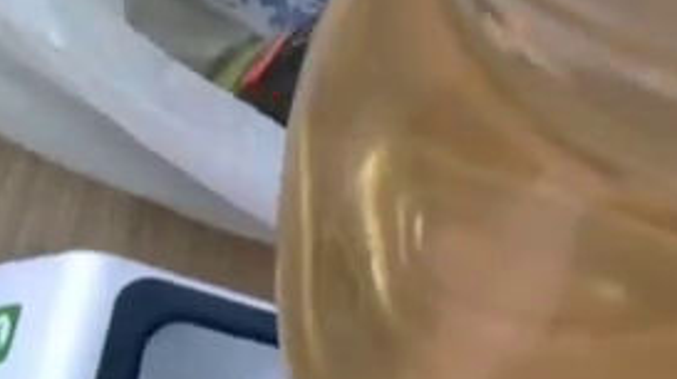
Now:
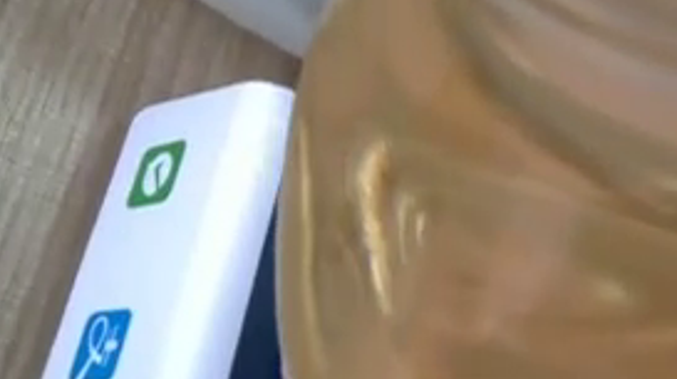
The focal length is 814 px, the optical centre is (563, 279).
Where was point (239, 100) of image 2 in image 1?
[65, 269]
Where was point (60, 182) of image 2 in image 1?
out of view
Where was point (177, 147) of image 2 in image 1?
[14, 310]
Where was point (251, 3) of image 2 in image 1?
[87, 157]
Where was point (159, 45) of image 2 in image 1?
[4, 200]
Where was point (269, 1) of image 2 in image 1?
[102, 155]
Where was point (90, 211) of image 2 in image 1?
out of view
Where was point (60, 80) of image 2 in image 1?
out of view
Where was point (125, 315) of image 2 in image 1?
out of view
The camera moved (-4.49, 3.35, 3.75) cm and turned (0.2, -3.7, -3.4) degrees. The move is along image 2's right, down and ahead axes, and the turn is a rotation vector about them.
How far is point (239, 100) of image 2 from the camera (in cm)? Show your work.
Match in image 1: (65, 269)
Lens distortion: small
With the camera's turn undone = (65, 269) rotated by (-0.2, 3.7, 3.4) degrees = (136, 245)
Parallax in y = 245 − 100 = 145 px
Pixels from centre = 245 − 279 = -34 px
Depth = (focal length × move down − pixels from centre × move ahead) ÷ parallax = (814 × 3.35 − (-34) × 3.75) ÷ 145 = (2726.9 − (-127.5)) ÷ 145 = 2854.4 ÷ 145 = 19.7 cm
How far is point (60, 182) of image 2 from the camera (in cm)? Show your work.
Match in image 1: out of view, so can't triangulate
Depth ≈ 20.1 cm
